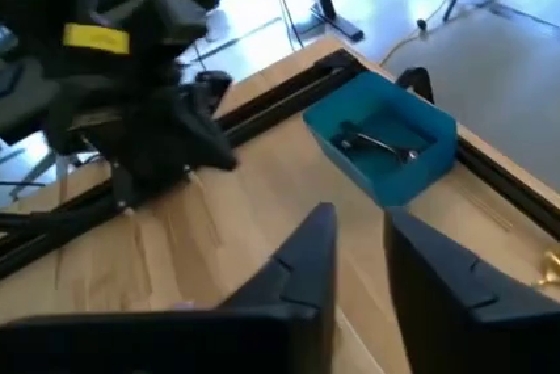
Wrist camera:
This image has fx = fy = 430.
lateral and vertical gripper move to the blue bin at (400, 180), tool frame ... 6.8 centimetres to the right and 14.6 centimetres down
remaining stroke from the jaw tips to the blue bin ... 33.9 centimetres
